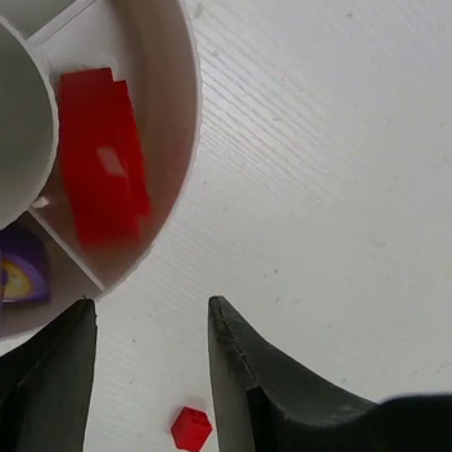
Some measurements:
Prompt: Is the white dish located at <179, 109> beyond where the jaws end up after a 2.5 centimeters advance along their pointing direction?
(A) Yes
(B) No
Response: (A) Yes

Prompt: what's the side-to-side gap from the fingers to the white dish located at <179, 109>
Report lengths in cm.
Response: 0.9 centimeters to the right.

